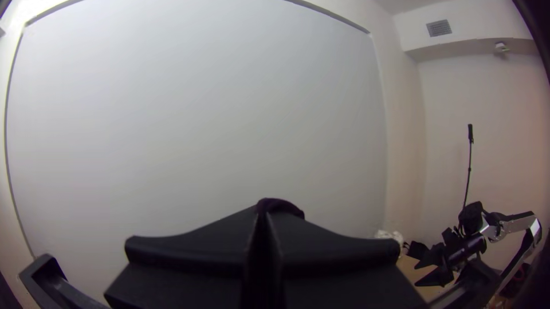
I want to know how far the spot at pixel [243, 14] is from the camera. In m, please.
Somewhere near 0.614 m.
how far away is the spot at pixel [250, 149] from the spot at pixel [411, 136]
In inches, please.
My estimate is 54.7 in.
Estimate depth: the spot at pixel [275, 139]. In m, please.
0.697 m, roughly.
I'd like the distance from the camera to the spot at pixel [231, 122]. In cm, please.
It's about 62.2 cm away.
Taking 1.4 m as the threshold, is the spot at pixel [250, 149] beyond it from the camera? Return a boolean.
false
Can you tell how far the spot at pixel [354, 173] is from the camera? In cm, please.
About 90.7 cm.
